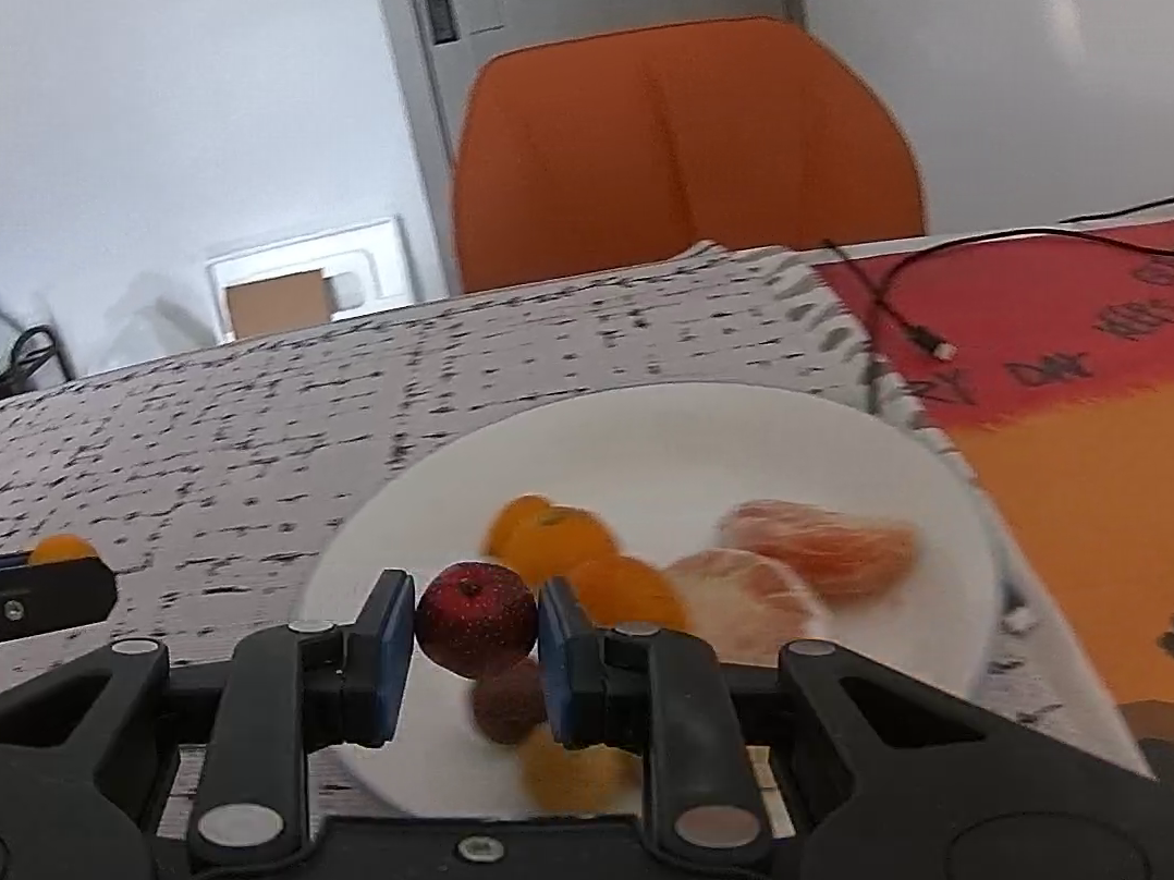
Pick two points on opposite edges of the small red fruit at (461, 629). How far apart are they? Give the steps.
Real size ≈ 2.0 cm
Edges: (427, 655), (524, 584)
Size in pixels = √((524 − 427)² + (655 − 584)²) = 120 px
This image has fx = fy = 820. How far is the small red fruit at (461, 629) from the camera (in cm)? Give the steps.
Depth = focal length × real size ÷ size in pixels = 820 × 2.0 ÷ 120 = 13.7 cm
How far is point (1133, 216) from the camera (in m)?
0.474
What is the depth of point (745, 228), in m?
0.782
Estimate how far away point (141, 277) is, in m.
1.823
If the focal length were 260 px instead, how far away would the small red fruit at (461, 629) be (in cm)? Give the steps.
Depth = focal length × real size ÷ size in pixels = 260 × 2.0 ÷ 120 = 4.3 cm
